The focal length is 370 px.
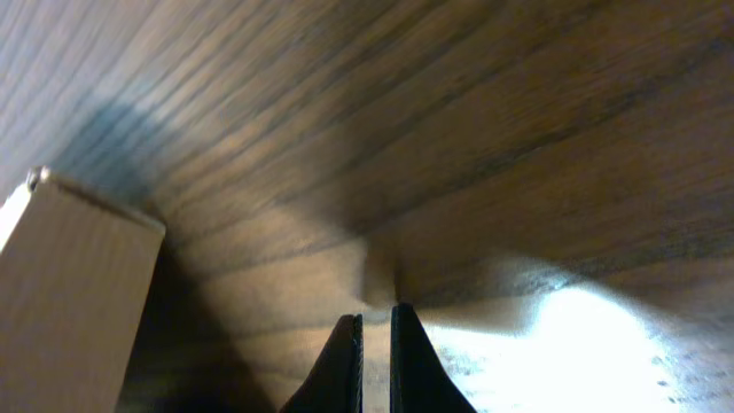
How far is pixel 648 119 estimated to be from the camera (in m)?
0.067

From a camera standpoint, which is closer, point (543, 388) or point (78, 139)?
point (543, 388)

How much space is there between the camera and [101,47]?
0.384ft

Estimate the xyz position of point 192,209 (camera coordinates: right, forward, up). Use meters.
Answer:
(-0.058, 0.124, -0.002)

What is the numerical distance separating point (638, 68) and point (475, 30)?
0.030 metres

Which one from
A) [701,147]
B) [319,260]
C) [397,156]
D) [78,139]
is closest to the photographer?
[701,147]

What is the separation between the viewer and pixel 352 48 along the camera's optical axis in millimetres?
85

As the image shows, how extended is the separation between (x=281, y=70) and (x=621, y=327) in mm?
99

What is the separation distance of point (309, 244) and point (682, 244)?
8.6 cm

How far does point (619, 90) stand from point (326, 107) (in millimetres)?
61

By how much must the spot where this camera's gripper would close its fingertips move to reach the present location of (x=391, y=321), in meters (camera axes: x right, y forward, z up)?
(0.008, 0.011, 0.002)

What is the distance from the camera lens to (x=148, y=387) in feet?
0.587

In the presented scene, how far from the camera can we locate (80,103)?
0.130m

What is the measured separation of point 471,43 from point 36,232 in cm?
12.0

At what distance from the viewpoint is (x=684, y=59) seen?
2.45 inches

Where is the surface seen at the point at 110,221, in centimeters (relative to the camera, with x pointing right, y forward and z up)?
(-8.0, 11.7, -0.5)

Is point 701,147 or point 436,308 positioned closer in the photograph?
point 701,147

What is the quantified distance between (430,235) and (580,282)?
0.112ft

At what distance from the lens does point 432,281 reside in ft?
0.315

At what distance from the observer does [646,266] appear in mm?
75

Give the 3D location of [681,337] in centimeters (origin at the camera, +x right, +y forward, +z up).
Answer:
(6.6, 7.6, -2.7)

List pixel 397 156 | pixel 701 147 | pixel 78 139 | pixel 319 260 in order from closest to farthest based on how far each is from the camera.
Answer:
pixel 701 147, pixel 397 156, pixel 319 260, pixel 78 139

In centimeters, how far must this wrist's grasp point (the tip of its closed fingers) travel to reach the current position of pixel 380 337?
1.6

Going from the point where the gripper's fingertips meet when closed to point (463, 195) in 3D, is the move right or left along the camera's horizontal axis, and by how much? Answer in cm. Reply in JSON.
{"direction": "right", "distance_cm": 2.3}

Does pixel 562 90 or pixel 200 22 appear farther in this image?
pixel 200 22

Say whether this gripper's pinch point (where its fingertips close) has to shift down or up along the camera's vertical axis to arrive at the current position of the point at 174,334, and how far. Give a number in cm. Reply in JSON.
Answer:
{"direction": "down", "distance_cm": 1.9}

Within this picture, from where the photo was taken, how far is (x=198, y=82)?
106 mm
